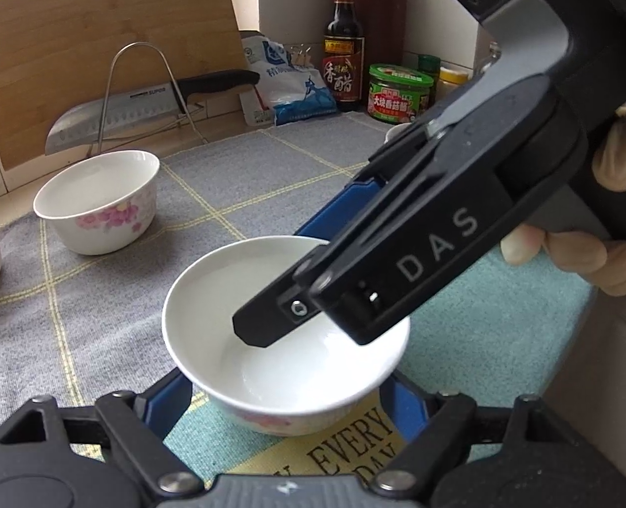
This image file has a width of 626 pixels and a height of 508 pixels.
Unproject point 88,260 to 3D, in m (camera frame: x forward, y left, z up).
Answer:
(0.259, 0.179, -0.003)

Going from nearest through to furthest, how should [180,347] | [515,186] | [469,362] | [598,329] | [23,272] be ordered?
[515,186] < [180,347] < [469,362] < [23,272] < [598,329]

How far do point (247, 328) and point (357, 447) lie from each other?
0.091 meters

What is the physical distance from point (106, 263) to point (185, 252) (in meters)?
0.066

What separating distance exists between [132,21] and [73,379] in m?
0.420

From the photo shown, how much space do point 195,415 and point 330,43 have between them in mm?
550

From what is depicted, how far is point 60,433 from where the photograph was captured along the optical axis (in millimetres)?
66

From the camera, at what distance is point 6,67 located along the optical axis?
268mm

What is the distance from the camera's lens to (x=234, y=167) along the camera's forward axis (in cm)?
39.4

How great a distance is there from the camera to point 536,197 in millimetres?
70

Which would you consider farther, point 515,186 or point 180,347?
point 180,347

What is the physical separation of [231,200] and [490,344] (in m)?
0.250

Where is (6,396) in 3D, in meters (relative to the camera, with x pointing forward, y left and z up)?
(0.157, 0.187, -0.084)

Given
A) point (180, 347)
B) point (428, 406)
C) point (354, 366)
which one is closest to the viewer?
point (428, 406)

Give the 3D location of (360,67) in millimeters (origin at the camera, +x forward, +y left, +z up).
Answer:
(549, -81, 304)

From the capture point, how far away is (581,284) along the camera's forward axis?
0.876 ft

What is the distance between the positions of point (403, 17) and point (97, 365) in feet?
2.209

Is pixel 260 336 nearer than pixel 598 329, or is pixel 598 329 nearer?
pixel 260 336

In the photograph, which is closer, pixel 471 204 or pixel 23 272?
pixel 471 204

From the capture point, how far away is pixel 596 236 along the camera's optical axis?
10.2 cm

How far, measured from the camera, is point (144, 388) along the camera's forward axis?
18.1 centimetres

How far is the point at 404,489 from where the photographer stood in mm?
55

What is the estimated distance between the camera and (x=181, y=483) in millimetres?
54
